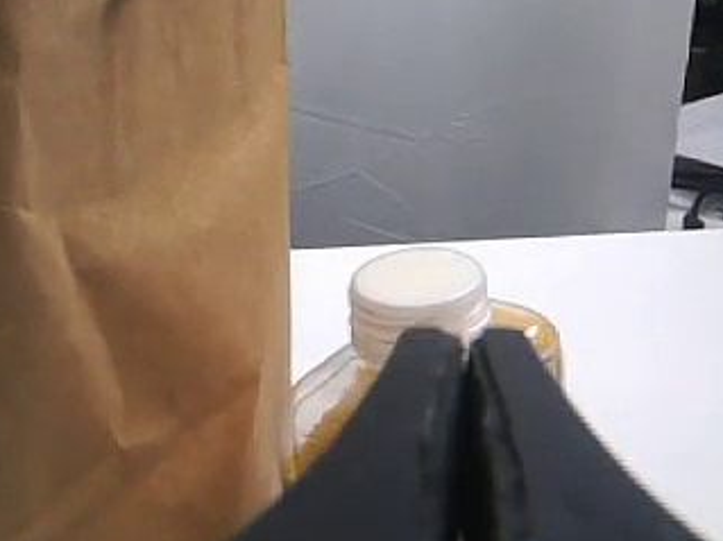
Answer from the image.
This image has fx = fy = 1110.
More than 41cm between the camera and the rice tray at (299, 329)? No rice tray in view, so I can't say.
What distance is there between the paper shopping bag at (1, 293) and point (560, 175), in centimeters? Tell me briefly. roughly 92.3cm
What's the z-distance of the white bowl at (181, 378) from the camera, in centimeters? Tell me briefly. I don't see any white bowl in this image.
